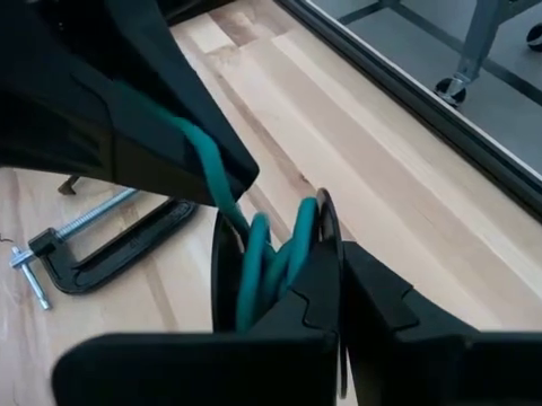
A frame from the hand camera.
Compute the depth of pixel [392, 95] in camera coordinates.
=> ~40.8 cm.
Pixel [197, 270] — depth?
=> ~33.0 cm.
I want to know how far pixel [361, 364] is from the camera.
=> ~7.7 cm.
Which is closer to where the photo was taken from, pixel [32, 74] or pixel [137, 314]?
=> Pixel [32, 74].
